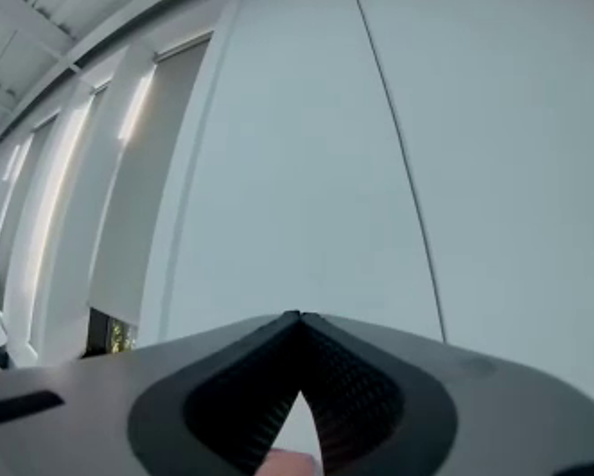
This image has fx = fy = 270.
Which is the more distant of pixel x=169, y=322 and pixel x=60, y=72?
pixel x=60, y=72
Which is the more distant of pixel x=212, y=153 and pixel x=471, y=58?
pixel x=212, y=153
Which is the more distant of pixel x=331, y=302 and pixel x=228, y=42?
pixel x=228, y=42
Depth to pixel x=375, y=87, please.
about 62.5 cm
